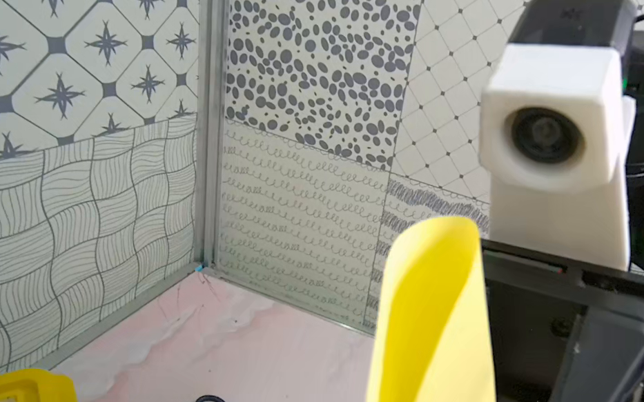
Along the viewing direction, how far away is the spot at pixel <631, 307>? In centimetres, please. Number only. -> 12.8
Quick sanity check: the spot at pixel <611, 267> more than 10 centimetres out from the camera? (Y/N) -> Y
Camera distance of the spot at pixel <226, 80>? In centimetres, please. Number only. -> 88.7
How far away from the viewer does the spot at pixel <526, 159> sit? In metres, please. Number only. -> 0.118
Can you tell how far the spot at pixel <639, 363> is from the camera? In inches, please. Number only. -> 4.5
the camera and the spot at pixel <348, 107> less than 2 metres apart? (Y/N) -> Y
